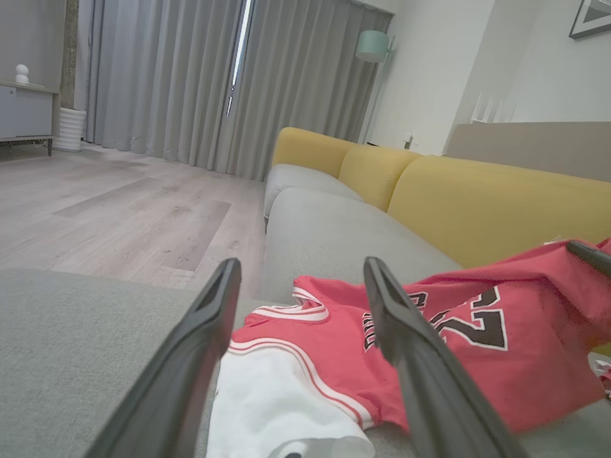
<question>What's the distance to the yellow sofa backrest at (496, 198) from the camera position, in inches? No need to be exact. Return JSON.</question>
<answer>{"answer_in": 38}</answer>
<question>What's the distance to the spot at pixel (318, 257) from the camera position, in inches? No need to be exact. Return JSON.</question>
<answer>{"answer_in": 28}</answer>
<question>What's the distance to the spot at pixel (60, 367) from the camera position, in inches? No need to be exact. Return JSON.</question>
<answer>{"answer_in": 9}</answer>
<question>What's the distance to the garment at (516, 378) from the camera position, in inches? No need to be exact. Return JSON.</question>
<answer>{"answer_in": 10}</answer>
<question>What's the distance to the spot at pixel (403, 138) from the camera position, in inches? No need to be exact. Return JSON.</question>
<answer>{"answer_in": 96}</answer>
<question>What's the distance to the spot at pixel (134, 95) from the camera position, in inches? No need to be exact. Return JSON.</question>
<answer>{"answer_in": 128}</answer>
